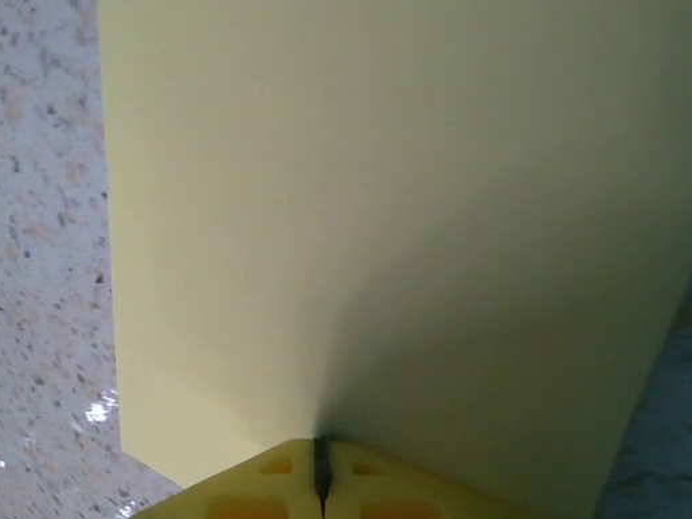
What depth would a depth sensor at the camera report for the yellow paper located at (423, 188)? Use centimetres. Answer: 7.0
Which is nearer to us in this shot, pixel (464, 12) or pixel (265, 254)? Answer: pixel (464, 12)
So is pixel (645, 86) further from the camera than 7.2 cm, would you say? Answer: Nope.
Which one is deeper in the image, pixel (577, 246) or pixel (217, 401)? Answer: pixel (217, 401)
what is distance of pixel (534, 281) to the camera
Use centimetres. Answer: 6.7
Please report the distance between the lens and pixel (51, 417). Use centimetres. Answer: 13.8
